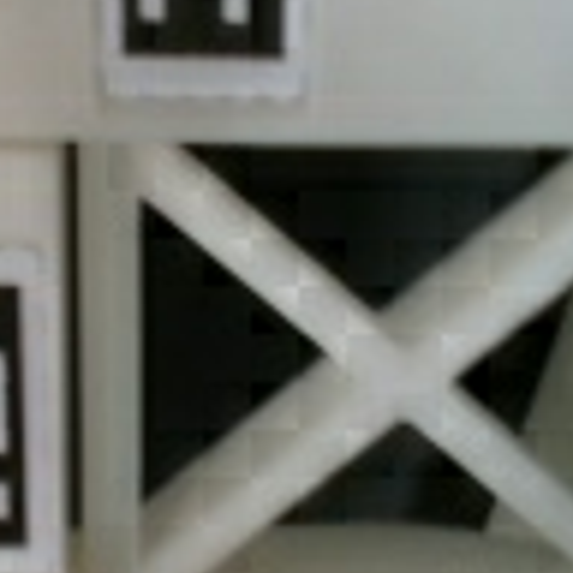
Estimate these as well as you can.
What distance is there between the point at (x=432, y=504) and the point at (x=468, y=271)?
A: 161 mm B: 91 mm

B

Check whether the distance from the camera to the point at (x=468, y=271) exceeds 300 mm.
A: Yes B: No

B

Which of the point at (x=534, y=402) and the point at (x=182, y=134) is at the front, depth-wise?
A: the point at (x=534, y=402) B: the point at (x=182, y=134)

B

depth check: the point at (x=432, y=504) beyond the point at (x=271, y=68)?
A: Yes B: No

A

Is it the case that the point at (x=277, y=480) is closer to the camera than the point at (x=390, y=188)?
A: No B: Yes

B

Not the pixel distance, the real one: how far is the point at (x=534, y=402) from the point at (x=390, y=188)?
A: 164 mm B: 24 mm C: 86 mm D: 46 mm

D

